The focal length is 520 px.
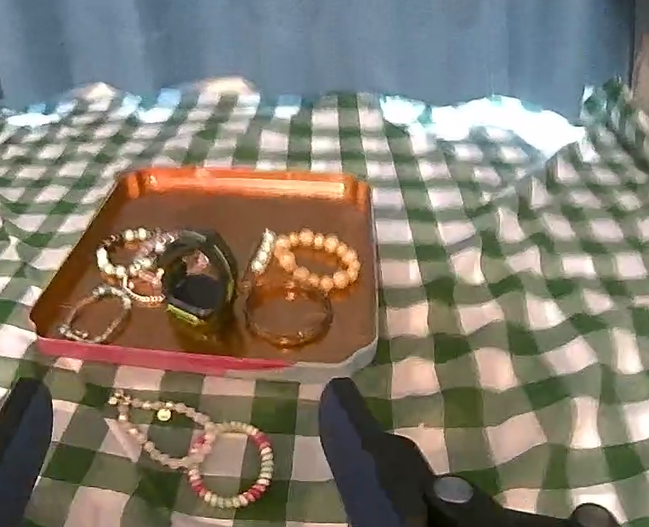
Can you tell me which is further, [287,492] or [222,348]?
[222,348]

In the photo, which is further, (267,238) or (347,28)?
(347,28)

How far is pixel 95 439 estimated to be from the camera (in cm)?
27.7

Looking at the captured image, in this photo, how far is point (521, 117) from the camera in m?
0.670

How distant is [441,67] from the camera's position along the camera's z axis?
24.15 inches

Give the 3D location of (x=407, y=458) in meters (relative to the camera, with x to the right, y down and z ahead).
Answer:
(0.017, 0.035, 0.090)

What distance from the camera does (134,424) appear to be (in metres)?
0.288

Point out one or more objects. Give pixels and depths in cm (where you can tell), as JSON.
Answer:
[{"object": "black watch", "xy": [202, 291], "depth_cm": 37.0}, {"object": "amber bangle", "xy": [288, 318]}, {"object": "green-and-white checked cloth", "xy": [572, 312], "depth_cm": 37.2}]

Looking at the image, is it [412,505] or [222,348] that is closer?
[412,505]

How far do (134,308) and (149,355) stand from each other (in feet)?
0.224

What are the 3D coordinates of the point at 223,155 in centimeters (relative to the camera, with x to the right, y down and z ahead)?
(-11.0, -12.0, 56.6)

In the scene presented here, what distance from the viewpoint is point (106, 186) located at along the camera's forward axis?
20.17 inches

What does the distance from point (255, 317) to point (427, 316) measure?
0.406 feet

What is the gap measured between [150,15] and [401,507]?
2.285ft

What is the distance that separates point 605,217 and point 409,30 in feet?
1.025

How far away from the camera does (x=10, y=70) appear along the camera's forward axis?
0.633 meters

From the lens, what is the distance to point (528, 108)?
653mm

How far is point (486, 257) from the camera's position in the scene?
426mm
